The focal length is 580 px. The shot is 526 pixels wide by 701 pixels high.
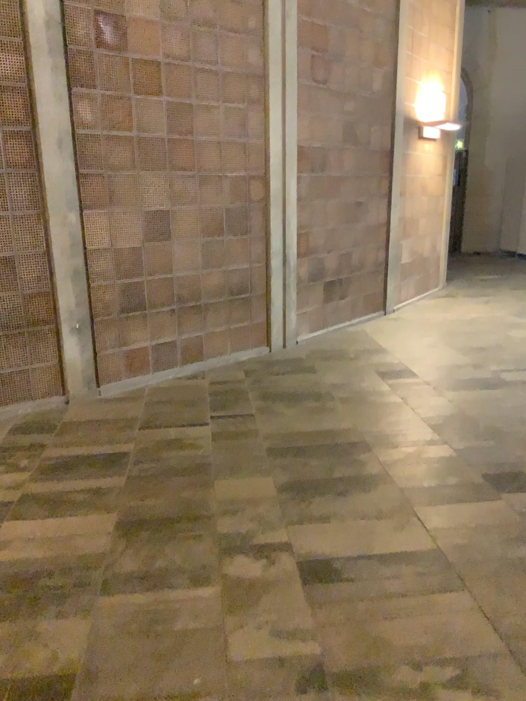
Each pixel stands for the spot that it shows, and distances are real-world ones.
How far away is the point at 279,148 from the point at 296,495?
3250 mm

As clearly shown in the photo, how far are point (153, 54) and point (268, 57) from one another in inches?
43.5

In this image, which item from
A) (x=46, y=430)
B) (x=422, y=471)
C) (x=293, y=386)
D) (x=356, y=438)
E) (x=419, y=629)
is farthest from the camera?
(x=293, y=386)

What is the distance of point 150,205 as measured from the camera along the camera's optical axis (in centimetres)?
427

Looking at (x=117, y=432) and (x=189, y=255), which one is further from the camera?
(x=189, y=255)

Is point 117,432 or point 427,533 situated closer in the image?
point 427,533

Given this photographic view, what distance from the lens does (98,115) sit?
153 inches

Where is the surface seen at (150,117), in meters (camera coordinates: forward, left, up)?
(4.14, 0.79, 1.61)

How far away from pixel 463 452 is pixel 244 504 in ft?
4.33

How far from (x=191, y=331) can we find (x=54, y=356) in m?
1.14

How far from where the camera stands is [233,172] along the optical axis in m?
4.72

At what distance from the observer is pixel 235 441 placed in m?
3.43

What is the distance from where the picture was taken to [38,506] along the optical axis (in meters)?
2.75

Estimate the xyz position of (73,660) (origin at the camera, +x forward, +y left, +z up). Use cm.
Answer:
(183, 60, -100)

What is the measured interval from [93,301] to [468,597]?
305cm

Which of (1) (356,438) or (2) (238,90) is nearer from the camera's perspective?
(1) (356,438)

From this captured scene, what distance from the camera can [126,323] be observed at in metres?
4.31

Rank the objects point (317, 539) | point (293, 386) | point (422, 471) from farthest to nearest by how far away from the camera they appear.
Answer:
point (293, 386) → point (422, 471) → point (317, 539)

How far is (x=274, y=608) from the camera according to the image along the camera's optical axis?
2.06 metres

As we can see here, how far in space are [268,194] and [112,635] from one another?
3825 mm

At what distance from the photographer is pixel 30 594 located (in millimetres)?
2154

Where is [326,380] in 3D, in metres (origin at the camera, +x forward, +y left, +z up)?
(4.45, -0.49, -0.29)

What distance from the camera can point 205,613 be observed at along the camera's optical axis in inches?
80.0
